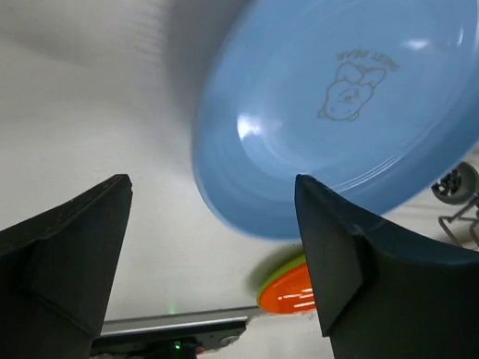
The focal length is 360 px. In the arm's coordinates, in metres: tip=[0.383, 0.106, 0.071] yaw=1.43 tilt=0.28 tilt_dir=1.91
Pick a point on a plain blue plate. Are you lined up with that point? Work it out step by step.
Plain blue plate: pixel (362, 74)
Going straight down, the gripper lands at: (186, 99)
Error right in the image ≈ 0.102 m
Error up in the image ≈ -0.001 m
Image right, in the arm's axes = (cos(yaw), sin(yaw)) = (cos(1.43), sin(1.43)) = (0.140, 0.990)
Image up, in the arm's axes = (-sin(yaw), cos(yaw)) = (-0.990, 0.140)
Move = error right * image right + error up * image up = 0.102 * (0.140, 0.990) + (-0.001) * (-0.990, 0.140) = (0.015, 0.101) m
New position = tip + move = (0.383, 0.106) + (0.015, 0.101) = (0.398, 0.207) m
Length of the move = sqrt(0.015^2 + 0.101^2) = 0.102 m
Lined up (within 0.02 m)? 0.102 >= 0.02, so no
